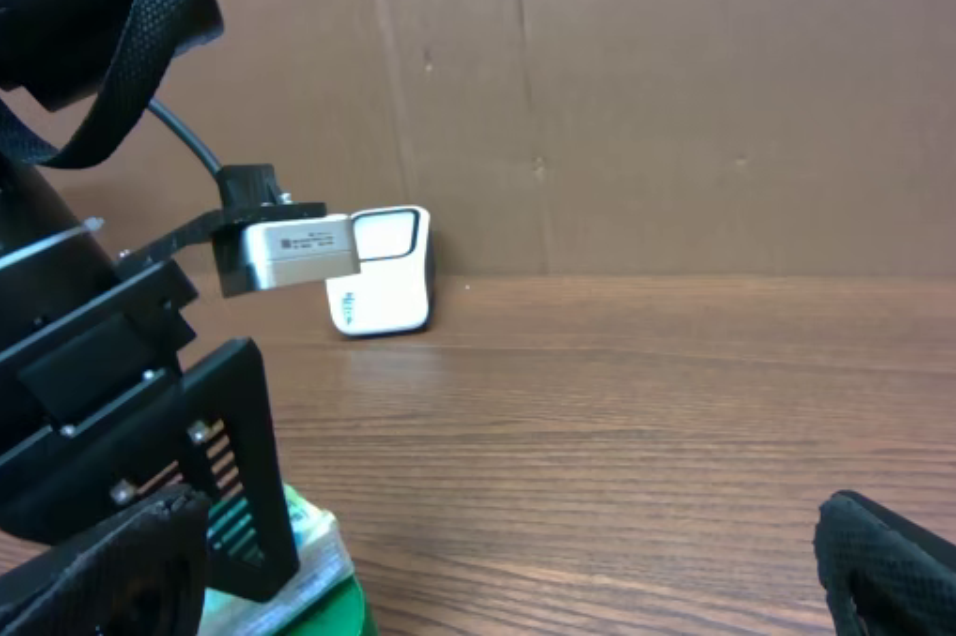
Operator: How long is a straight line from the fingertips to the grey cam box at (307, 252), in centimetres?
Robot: 13.8 centimetres
